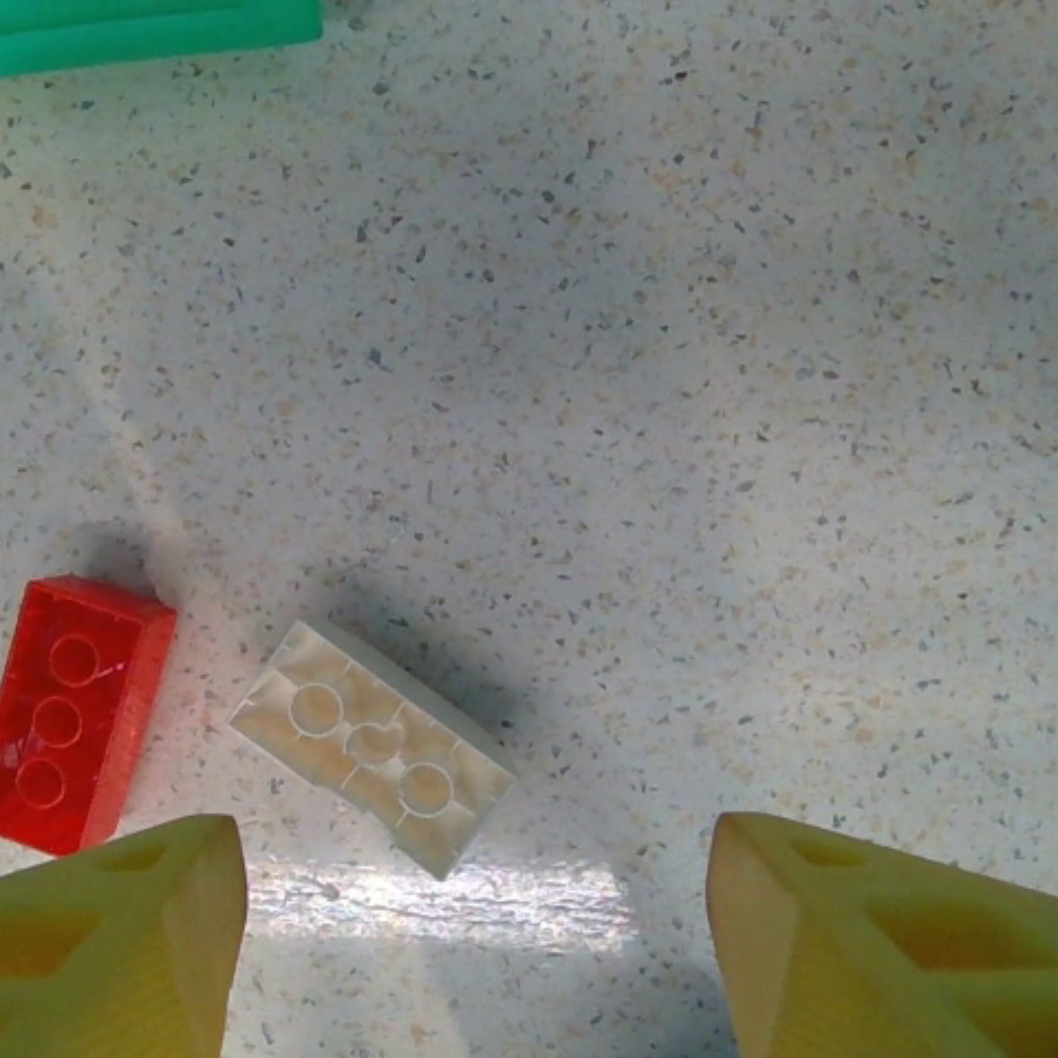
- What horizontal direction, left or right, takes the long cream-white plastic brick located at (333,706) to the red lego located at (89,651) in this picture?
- left
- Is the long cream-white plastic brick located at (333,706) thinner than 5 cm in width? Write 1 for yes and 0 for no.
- 1
